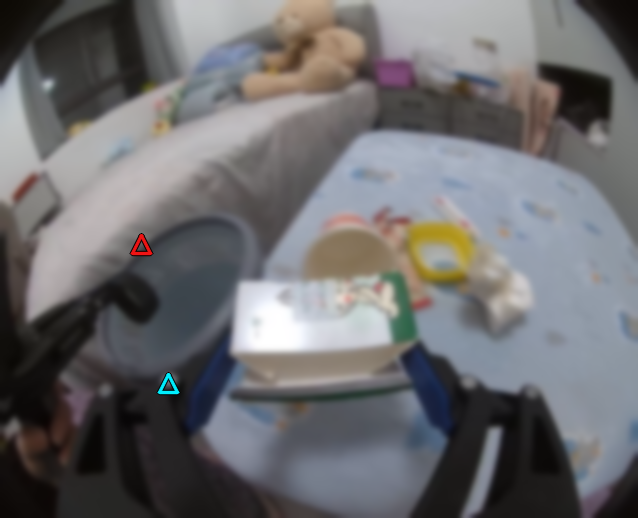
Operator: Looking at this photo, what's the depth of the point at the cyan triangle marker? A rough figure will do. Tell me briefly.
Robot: Close to 65 mm.
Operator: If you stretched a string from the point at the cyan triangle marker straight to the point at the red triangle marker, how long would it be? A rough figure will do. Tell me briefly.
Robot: Approximately 411 mm.
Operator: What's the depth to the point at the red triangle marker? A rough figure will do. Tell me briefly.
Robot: The depth is 361 mm.
